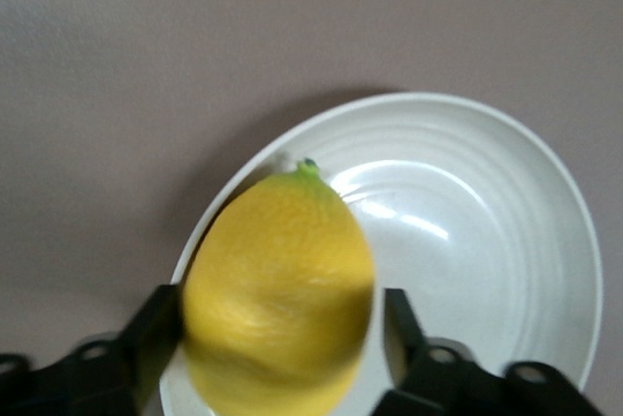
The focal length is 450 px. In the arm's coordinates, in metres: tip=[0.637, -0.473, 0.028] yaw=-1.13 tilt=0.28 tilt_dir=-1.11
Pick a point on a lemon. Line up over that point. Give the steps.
Lemon: at (276, 294)
Spot straight below the gripper: (281, 317)
Offset right in the image ≈ -0.008 m
Offset up in the image ≈ 0.023 m
Image right, in the arm's axes = (cos(yaw), sin(yaw)) = (cos(-1.13), sin(-1.13)) = (0.427, -0.904)
Image up, in the arm's axes = (-sin(yaw), cos(yaw)) = (0.904, 0.427)
Move = offset right · image right + offset up · image up = -0.008 · (0.427, -0.904) + 0.023 · (0.904, 0.427) = (0.017, 0.017) m
Goal = tip + move = (0.637, -0.473) + (0.017, 0.017) = (0.654, -0.456) m
Distance to move = √(0.017² + 0.017²) = 0.024 m
Lined up before moving (within 0.02 m)? 0.024 ≥ 0.02, so no
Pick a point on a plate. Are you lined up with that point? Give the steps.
Plate: at (471, 212)
Spot straight below the gripper: (281, 317)
Offset right in the image ≈ 0.089 m
Offset up in the image ≈ 0.030 m
Image right, in the arm's axes = (cos(yaw), sin(yaw)) = (cos(-1.13), sin(-1.13)) = (0.427, -0.904)
Image up, in the arm's axes = (-sin(yaw), cos(yaw)) = (0.904, 0.427)
Move = offset right · image right + offset up · image up = 0.089 · (0.427, -0.904) + 0.030 · (0.904, 0.427) = (0.065, -0.068) m
Goal = tip + move = (0.637, -0.473) + (0.065, -0.068) = (0.702, -0.541) m
Distance to move = √(0.065² + (-0.068)²) = 0.094 m
Lined up (within 0.02 m)? 0.094 ≥ 0.02, so no
